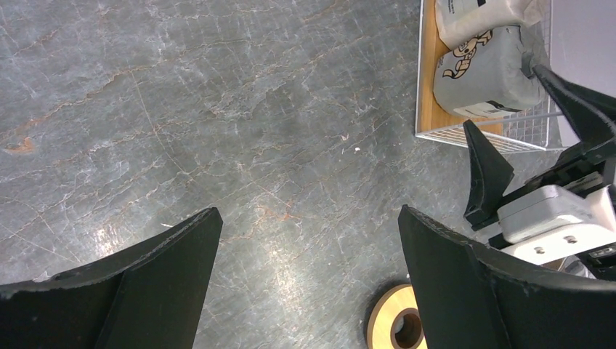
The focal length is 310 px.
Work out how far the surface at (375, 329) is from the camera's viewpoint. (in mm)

406

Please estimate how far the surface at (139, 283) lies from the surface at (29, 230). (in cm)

28.8

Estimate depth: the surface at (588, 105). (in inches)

9.3

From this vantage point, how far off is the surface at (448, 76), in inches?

17.5

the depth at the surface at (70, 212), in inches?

11.4

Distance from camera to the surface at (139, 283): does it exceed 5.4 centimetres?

yes

